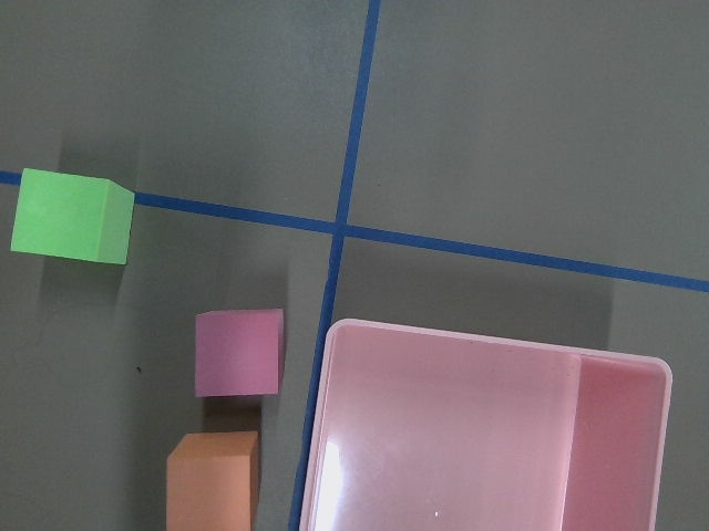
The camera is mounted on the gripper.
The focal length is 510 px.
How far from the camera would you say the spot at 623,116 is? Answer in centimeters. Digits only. 46.7
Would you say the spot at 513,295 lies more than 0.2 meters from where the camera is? Yep.
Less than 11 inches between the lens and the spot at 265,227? Nope.
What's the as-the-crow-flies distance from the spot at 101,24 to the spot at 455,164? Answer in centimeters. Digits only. 32.5
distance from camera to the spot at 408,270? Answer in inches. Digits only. 17.6
